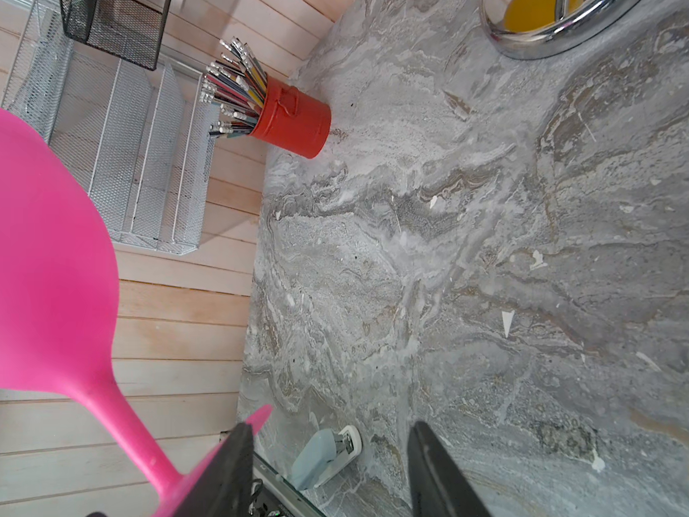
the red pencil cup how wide around 0.109 meters
